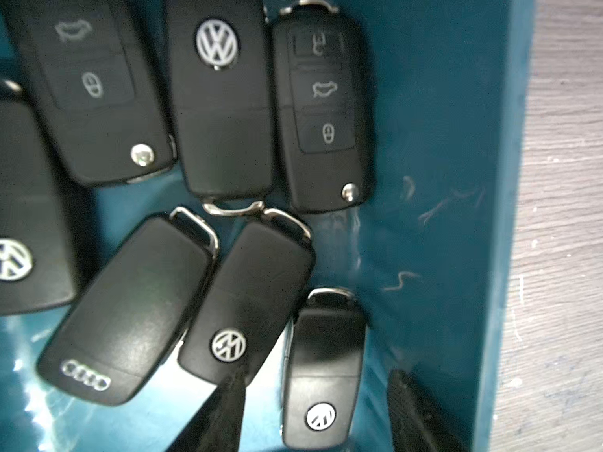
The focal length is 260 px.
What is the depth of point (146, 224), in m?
0.084
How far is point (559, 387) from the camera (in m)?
0.165
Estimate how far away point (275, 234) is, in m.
0.099
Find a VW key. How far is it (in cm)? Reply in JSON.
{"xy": [318, 43], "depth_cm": 8.5}
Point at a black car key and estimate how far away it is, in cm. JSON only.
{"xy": [82, 51], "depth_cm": 7.3}
